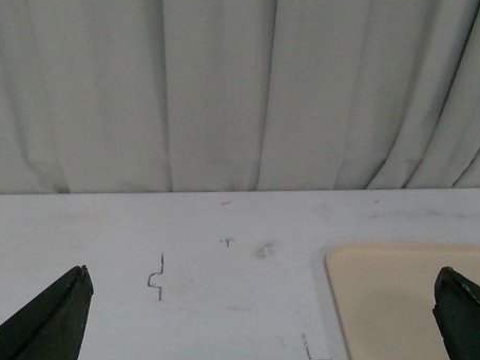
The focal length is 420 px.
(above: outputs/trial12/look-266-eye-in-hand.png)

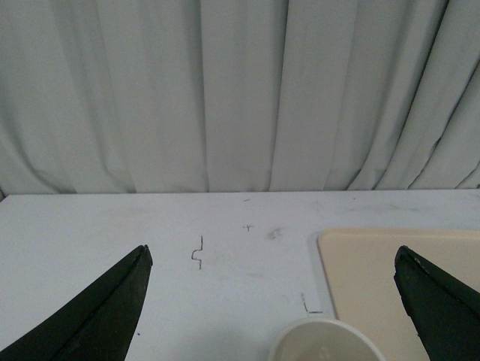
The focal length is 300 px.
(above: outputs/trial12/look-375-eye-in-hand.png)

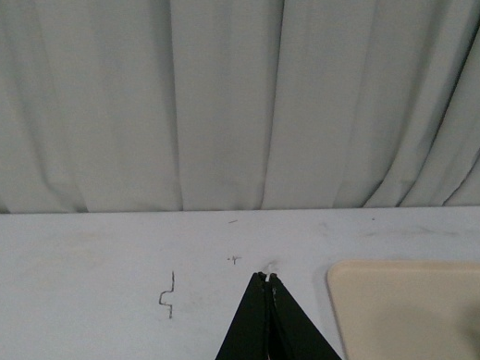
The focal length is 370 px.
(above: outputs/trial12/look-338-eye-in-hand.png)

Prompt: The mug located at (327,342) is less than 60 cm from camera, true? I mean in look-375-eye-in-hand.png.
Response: Yes

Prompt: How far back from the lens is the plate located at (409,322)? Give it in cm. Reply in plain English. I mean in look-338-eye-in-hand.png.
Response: It's about 39.4 cm away.

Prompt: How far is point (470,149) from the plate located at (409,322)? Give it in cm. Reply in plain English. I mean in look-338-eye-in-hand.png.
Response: Somewhere around 26.6 cm.

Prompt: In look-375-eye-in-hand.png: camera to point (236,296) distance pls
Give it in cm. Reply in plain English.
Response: Approximately 39.2 cm.

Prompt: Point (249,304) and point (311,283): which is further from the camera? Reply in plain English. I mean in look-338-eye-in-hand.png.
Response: I'd go with point (311,283).

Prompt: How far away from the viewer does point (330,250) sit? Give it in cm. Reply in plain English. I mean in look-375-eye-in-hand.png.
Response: I'd say 46.8 cm.

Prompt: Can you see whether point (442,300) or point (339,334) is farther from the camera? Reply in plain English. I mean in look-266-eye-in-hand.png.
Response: Point (339,334), by depth.

